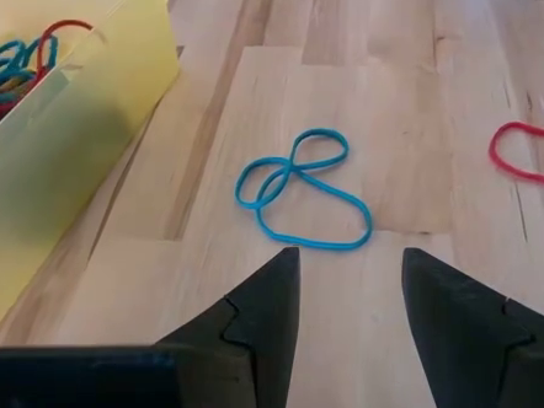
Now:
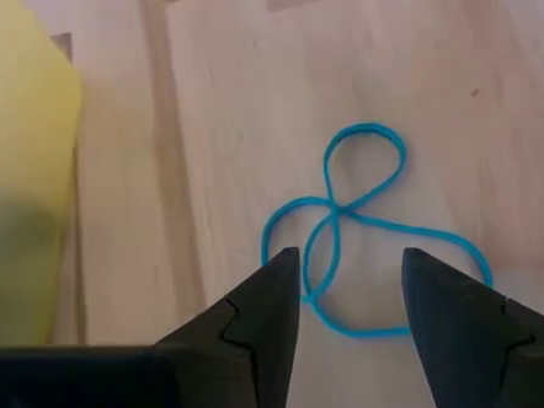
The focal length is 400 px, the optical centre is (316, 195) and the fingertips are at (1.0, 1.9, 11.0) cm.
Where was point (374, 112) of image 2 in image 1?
[340, 126]
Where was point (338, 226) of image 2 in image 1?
[288, 176]
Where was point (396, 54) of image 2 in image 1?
[367, 102]
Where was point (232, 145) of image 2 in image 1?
[249, 121]
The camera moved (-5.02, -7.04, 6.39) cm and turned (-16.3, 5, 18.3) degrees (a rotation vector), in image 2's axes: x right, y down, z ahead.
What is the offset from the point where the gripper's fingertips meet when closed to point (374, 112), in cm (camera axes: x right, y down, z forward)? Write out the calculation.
In image 1: (340, 126)
Lens distortion: small
Corrected for the turn = (340, 126) rotated by (16.3, -5, -18.3) degrees = (262, 2)
Disparity in x = 262 - 374 = -112 px
Pixels from centre = 262 - 316 = -54 px
Depth = (focal length × move right - pixels from centre × move ahead) / disparity = (400 × (-5.02) - (-54) × 6.39) / (-112) = (-2008 - (-345.06)) / (-112) = -1662.94 / (-112) = 14.8 cm
Right of the camera = (x - centre x) × depth / focal length = (374 - 316) × 14.8 / 400 = 2.1 cm
Down from the camera = (y - centre y) × depth / focal length = (112 - 195) × 14.8 / 400 = -3.1 cm
Offset = (right, down, depth) - fingertips = (2.1, -3.1, 14.8) - (1.0, 1.9, 11.0) = (1.1, -5.0, 3.8) cm
Would closing now pinch that exact spot? no
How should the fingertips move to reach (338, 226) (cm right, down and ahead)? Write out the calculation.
In image 1: (288, 176)
Lens distortion: small
Corrected for the turn = (288, 176) rotated by (16.3, -5, -18.3) degrees = (227, 75)
Disparity in y = 75 - 226 = -151 px
Pixels from centre = 75 - 195 = -120 px
Depth = (focal length × move down - pixels from centre × move ahead) / disparity = (400 × (-7.04) - (-120) × 6.39) / (-151) = (-2816 - (-766.8)) / (-151) = -2049.2 / (-151) = 13.6 cm
Right of the camera = (x - centre x) × depth / focal length = (338 - 316) × 13.6 / 400 = 0.7 cm
Down from the camera = (y - centre y) × depth / focal length = (226 - 195) × 13.6 / 400 = 1.1 cm
Offset = (right, down, depth) - fingertips = (0.7, 1.1, 13.6) - (1.0, 1.9, 11.0) = (-0.3, -0.8, 2.6) cm
Would closing now pinch that exact spot? no
